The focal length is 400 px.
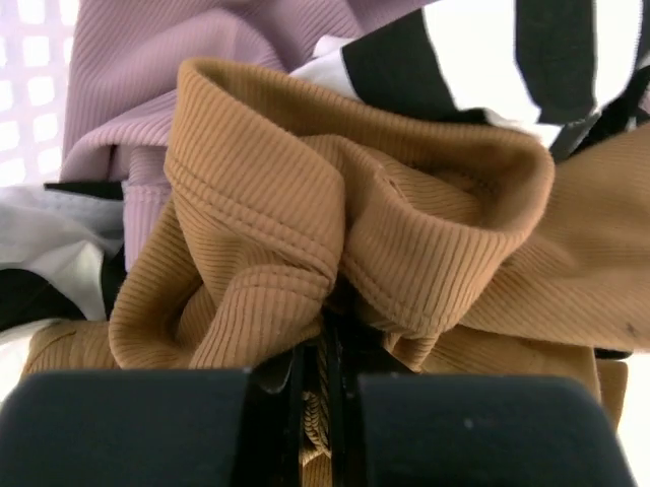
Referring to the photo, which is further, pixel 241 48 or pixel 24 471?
pixel 241 48

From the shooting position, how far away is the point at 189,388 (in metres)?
0.033

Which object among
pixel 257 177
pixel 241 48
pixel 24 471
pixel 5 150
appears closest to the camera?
pixel 24 471

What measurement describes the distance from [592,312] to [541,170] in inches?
1.79

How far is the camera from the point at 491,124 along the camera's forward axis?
102 millimetres

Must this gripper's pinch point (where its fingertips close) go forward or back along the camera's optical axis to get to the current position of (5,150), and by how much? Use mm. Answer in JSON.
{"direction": "forward", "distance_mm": 33}

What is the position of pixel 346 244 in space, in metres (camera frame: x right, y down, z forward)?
(0.005, -0.001, 0.100)

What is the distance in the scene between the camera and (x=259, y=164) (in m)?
0.090

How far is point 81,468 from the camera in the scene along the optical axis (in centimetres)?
2.9

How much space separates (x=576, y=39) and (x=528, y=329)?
0.077 meters

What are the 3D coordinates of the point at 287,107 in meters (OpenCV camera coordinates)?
(-0.011, -0.039, 0.109)

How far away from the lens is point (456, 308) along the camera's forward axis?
3.61 inches

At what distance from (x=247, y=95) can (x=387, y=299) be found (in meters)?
0.066

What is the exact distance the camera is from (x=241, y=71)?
0.102 metres

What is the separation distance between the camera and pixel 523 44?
92mm

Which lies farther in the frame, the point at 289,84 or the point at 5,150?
the point at 5,150

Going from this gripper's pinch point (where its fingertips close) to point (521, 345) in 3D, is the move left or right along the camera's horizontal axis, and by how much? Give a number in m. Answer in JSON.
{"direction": "right", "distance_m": 0.070}

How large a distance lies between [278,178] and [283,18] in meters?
0.100

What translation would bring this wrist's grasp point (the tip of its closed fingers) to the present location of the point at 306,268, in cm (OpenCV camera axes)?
(-0.3, -1.4, -5.8)

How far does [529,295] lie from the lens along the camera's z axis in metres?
0.115

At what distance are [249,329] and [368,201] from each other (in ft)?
0.137

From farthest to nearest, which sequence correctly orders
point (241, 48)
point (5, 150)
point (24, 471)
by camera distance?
point (5, 150) > point (241, 48) > point (24, 471)

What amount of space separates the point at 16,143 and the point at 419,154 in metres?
0.186

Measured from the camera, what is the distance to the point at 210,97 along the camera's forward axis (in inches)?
3.55

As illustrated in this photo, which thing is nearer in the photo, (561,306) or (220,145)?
(220,145)

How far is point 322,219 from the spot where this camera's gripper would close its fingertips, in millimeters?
63

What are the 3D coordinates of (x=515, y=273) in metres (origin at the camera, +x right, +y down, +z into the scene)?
(0.056, 0.008, 0.117)
